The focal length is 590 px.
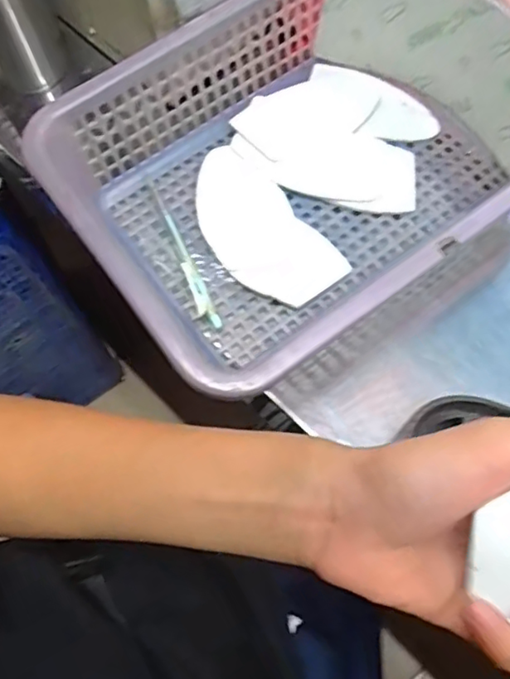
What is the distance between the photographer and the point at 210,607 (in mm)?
334

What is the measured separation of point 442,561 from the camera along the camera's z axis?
0.242m

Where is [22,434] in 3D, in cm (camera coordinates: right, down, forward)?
(-10.7, 4.4, 26.9)

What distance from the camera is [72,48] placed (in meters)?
0.523

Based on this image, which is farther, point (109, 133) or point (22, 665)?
point (109, 133)

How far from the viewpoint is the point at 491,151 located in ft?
1.468

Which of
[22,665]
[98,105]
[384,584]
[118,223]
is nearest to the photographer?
[22,665]

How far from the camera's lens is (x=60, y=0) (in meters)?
0.479

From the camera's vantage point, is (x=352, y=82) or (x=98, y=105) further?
(x=352, y=82)

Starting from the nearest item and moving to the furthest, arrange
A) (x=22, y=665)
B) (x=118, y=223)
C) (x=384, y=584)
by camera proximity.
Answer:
(x=22, y=665) < (x=384, y=584) < (x=118, y=223)

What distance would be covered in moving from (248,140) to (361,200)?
0.327 ft

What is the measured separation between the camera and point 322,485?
235 mm

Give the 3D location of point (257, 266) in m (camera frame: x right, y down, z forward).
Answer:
(0.002, -0.053, 0.420)

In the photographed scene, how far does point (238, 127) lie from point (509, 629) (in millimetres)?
372

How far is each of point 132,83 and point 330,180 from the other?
0.515ft

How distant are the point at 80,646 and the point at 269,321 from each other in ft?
0.781

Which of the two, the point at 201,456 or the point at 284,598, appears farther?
the point at 284,598

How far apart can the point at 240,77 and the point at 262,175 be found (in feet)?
0.264

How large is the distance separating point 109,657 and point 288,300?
24.5 centimetres

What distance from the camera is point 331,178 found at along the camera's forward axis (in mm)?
442

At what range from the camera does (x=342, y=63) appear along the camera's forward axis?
1.563 ft

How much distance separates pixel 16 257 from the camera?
701mm

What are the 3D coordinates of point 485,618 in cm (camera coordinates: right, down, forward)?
(9.0, 10.9, 23.2)
